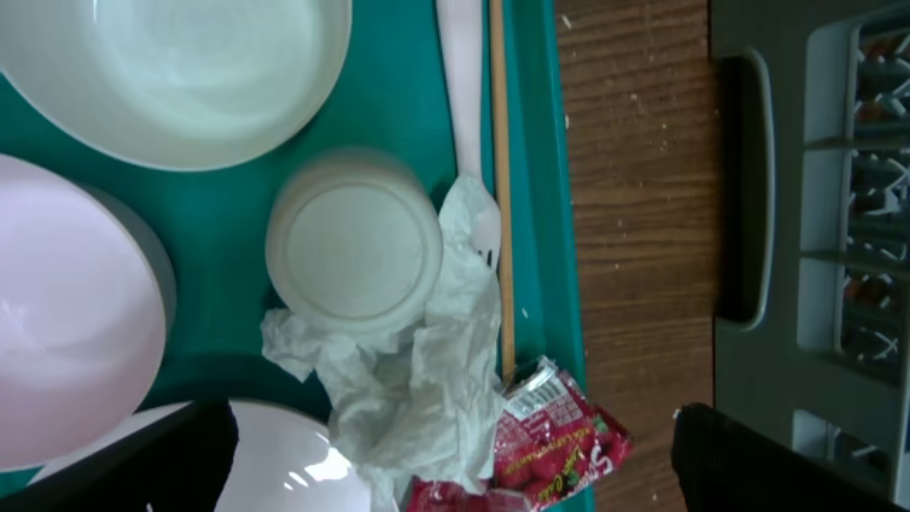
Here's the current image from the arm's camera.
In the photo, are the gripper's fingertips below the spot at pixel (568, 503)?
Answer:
No
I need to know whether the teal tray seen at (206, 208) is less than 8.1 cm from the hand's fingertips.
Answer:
No
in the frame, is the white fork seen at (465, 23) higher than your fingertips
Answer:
Yes
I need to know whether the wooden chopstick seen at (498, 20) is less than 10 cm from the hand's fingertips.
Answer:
No
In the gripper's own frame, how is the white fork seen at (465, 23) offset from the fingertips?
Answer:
0.4 cm to the right, 7.6 cm up and 16.9 cm forward
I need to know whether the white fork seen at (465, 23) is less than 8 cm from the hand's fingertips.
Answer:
No
